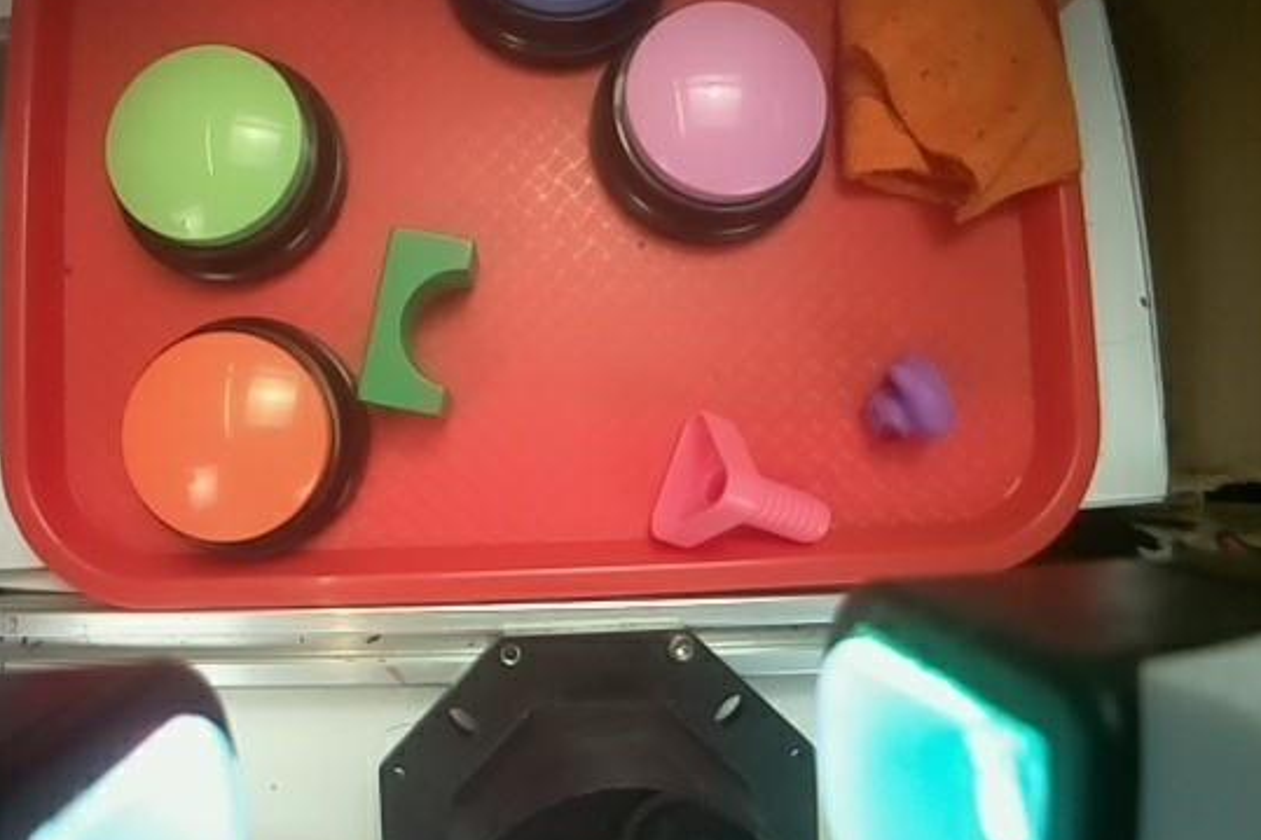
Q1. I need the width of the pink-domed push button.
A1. 8.2 cm

